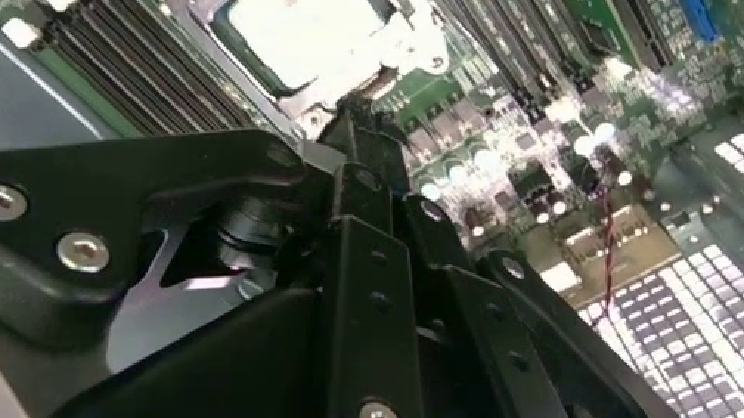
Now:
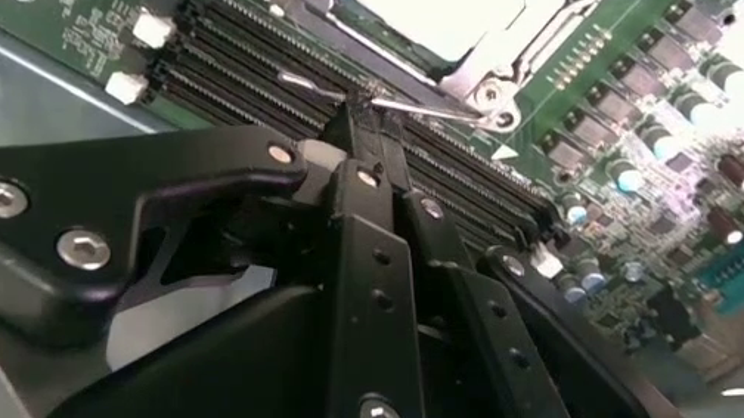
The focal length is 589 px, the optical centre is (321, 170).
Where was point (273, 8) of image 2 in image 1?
[164, 7]
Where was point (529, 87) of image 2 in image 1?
hidden
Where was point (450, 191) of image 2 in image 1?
hidden
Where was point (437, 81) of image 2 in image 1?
[277, 100]
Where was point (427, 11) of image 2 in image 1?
[281, 45]
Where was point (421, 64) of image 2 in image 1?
[268, 83]
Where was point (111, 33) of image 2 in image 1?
out of view
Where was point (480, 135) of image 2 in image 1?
hidden
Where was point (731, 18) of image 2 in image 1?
[489, 112]
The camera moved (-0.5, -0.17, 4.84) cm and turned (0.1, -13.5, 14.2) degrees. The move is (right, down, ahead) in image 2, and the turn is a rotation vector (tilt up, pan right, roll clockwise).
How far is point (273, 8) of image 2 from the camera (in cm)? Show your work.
Match in image 1: (164, 7)
Lens distortion: small
Corrected for the turn = (164, 7) rotated by (-0.1, 13.5, -14.2) degrees = (272, 40)
Shift in y = 40 − 8 = 32 px
Pixels from centre = 40 − 170 = -130 px
Depth = (focal length × move down − pixels from centre × move ahead) / shift = (589 × (-0.17) − (-130) × 4.84) / 32 = (-100.13 − (-629.2)) / 32 = 529.07 / 32 = 16.5 cm
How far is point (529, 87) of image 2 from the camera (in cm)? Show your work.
Match in image 1: hidden, so can't triangulate
Depth by eye ≈ 18.2 cm
